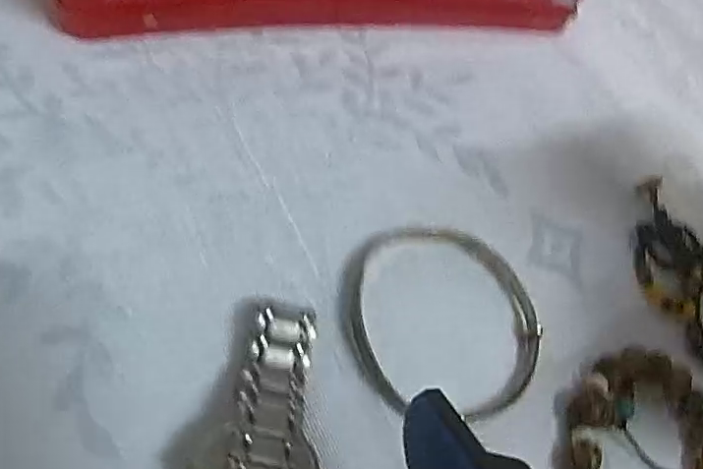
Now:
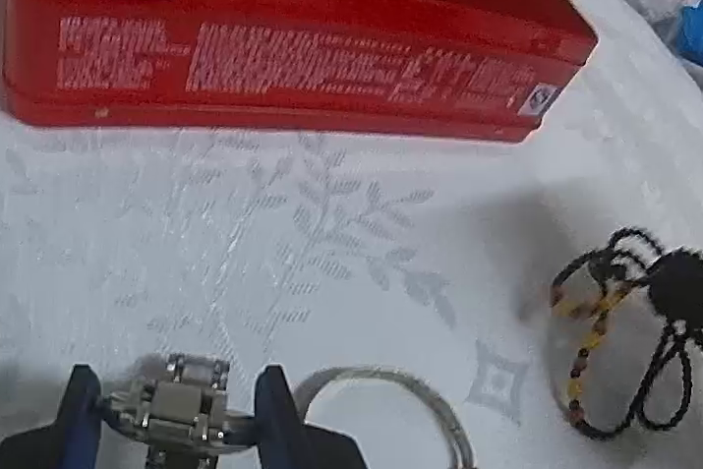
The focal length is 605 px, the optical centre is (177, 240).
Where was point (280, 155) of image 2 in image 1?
[322, 47]
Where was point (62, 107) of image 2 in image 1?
[110, 16]
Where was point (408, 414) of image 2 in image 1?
[468, 277]
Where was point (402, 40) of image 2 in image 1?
out of view
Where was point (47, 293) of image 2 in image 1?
[109, 177]
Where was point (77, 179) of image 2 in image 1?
[131, 79]
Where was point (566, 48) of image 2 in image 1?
out of view
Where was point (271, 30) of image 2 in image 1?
out of view
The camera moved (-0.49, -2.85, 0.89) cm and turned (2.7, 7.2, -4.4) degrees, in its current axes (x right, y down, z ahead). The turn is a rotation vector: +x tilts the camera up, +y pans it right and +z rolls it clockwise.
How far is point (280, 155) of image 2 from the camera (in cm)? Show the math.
In image 1: (322, 47)
Lens distortion: too large to triangulate
Estimated depth ≈ 22.2 cm
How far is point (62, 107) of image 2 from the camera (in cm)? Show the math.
In image 1: (110, 16)
Lens distortion: too large to triangulate
Estimated depth ≈ 20.2 cm
